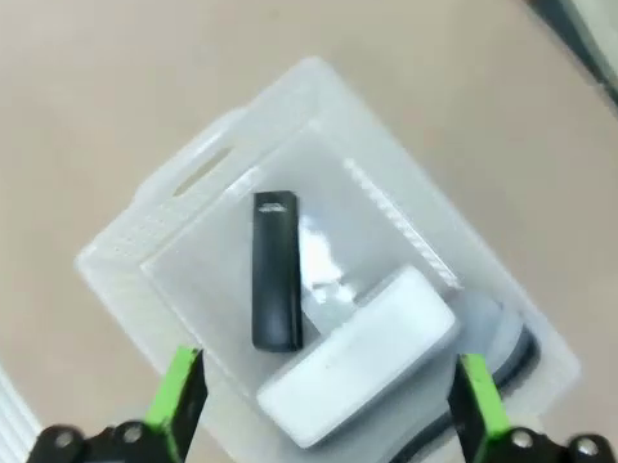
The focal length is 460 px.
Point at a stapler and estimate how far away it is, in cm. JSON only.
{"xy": [276, 270], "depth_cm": 31.3}
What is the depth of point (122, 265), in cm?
33.4
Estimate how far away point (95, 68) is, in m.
0.386
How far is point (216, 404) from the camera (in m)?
0.308
